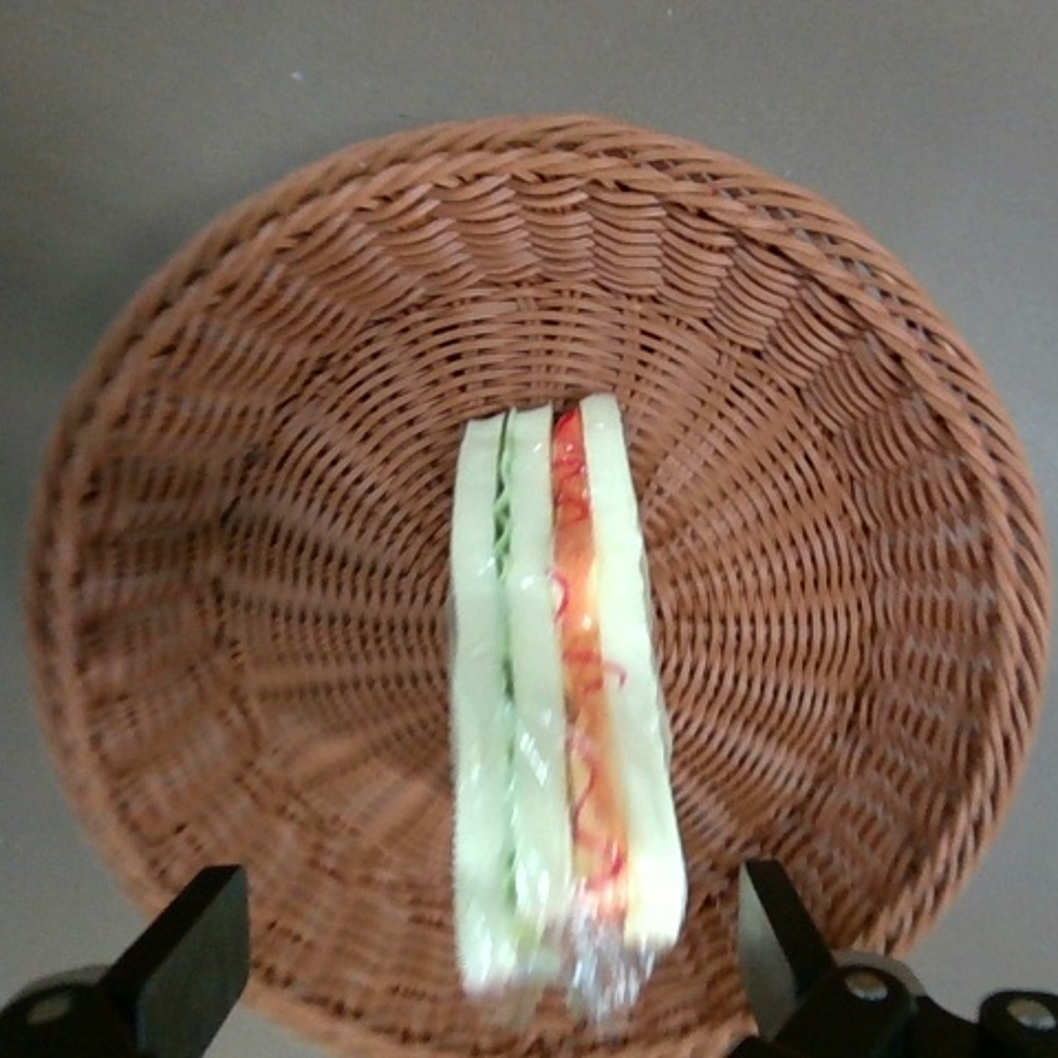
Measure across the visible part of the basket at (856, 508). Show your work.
Real span ≈ 28.8 cm
Opposite edges: (29, 586), (1048, 586)
Span in pixels = 1048 - 29 = 1019 px
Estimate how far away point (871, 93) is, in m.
0.266
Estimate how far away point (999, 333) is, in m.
0.282
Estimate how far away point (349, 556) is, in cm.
27.8
